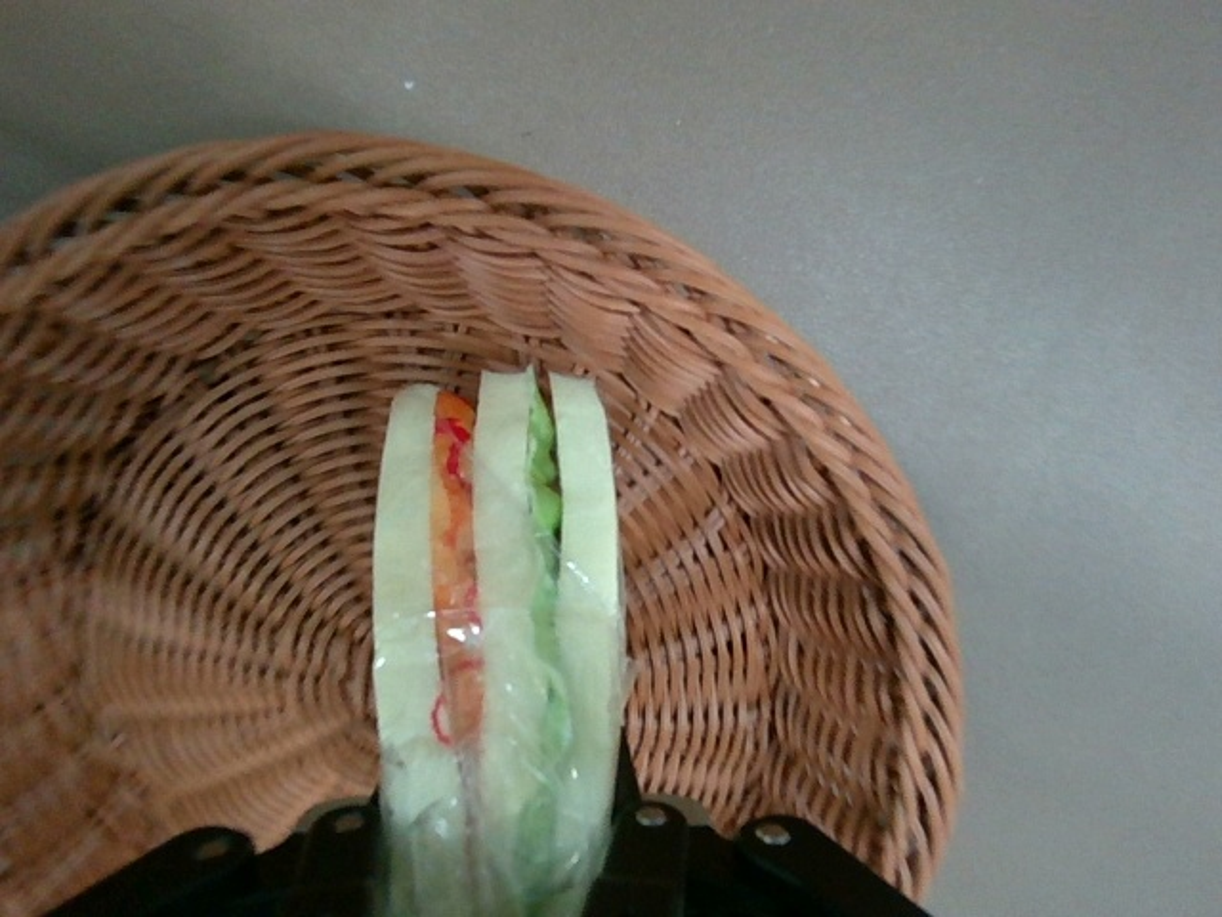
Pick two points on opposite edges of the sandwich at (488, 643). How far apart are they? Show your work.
Physical size ≈ 4.4 cm
Endpoints: (375, 643), (623, 643)
Size in the image = 623 − 375 = 248 px
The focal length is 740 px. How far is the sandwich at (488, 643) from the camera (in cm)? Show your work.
Depth = focal length × physical size ÷ size in the image = 740 × 4.4 ÷ 248 = 13.1 cm
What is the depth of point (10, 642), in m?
0.215
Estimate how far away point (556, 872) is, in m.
0.114
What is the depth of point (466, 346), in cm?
20.1
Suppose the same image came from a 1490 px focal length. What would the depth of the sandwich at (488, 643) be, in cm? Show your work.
Depth = focal length × physical size ÷ size in the image = 1490 × 4.4 ÷ 248 = 26.4 cm
